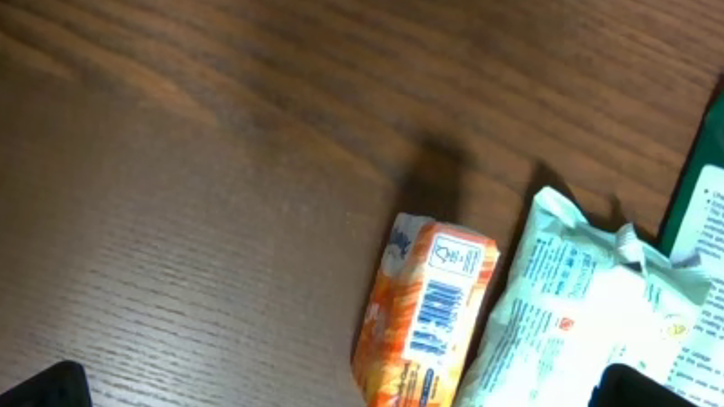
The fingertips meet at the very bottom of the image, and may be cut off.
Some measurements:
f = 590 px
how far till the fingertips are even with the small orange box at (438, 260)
Around 10.1 centimeters.
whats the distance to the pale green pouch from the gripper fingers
Around 17.4 centimeters.
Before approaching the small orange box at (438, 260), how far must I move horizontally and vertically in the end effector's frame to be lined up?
3.5 centimeters right; 4.0 centimeters down.
